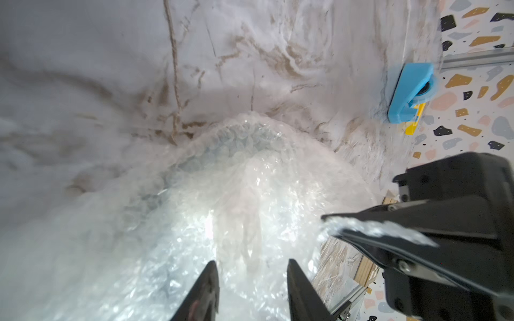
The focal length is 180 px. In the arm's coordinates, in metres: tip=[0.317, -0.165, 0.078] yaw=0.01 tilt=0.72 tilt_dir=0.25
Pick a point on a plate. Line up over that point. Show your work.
Plate: pixel (205, 158)
Going straight down, the gripper lands at: (207, 217)
Gap right in the image ≈ 0.006 m
Gap up in the image ≈ 0.041 m
Image right, in the arm's axes = (cos(yaw), sin(yaw)) = (cos(0.01), sin(0.01)) = (1.000, 0.010)
Image up, in the arm's axes = (-sin(yaw), cos(yaw)) = (-0.010, 1.000)
Move = gap right × image right + gap up × image up = 0.006 × (1.000, 0.010) + 0.041 × (-0.010, 1.000) = (0.006, 0.041) m
Target = tip + move = (0.317, -0.165) + (0.006, 0.041) = (0.323, -0.124) m
Length of the move = √(0.006² + 0.041²) = 0.041 m
Lined up before moving (within 0.02 m)? 0.041 ≥ 0.02, so no
